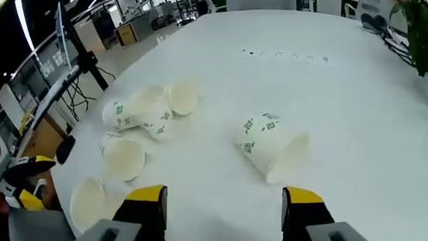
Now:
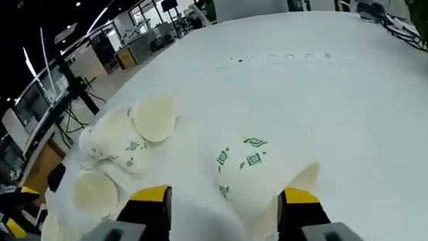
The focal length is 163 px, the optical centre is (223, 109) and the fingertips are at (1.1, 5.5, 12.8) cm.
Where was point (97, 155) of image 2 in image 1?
[121, 125]
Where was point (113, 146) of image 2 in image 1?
[151, 114]
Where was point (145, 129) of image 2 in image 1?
[175, 104]
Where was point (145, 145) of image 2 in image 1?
[173, 116]
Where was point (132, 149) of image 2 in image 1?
[165, 119]
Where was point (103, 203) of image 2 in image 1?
[131, 167]
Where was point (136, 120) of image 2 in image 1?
[170, 94]
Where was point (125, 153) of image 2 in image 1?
[160, 121]
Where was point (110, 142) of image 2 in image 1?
[148, 111]
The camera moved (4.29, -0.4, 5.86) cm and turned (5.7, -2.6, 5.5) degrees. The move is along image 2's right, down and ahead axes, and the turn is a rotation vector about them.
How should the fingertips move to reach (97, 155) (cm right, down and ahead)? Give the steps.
In image 1: (121, 125)
Lens distortion: too large to triangulate
Depth by eye: about 22.4 cm
Right of the camera: about -23.2 cm
Down from the camera: about 8.3 cm
From the fingertips = (right, down, depth) - fingertips = (-23.2, 8.3, 22.4) - (1.1, 5.5, 12.8) = (-24.3, 2.8, 9.6) cm
Between the fingers? no
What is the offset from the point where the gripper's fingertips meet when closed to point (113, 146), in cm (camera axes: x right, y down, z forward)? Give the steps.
In image 1: (151, 114)
Lens distortion: too large to triangulate
Depth by eye: about 16.6 cm
Right of the camera: about -13.7 cm
Down from the camera: about 4.5 cm
From the fingertips = (right, down, depth) - fingertips = (-13.7, 4.5, 16.6) - (1.1, 5.5, 12.8) = (-14.8, -1.0, 3.8) cm
Between the fingers? no
